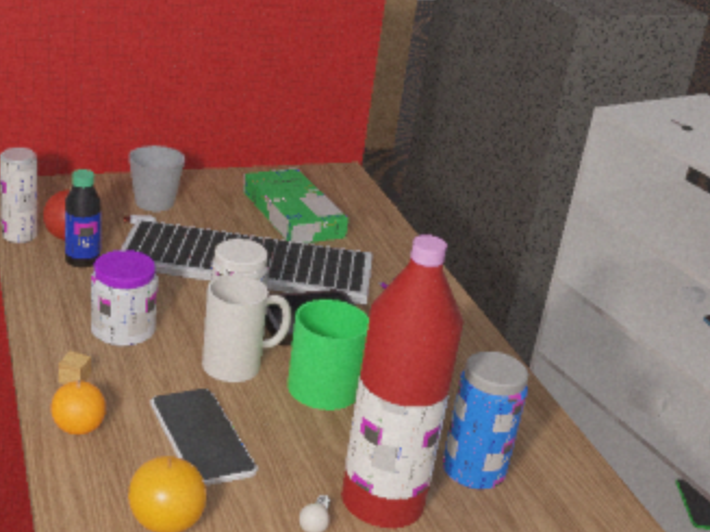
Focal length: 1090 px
Q1. Along the viewing direction, how far away is the phone at [203, 435]?
A1. About 1.2 m

Q2. Of the box at [296, 207] and the mug at [237, 326], which sits deeper in the scene?
A2. The box

Q3. Guess how far the bottle at [83, 220] is from the lens.
A3. About 1.5 m

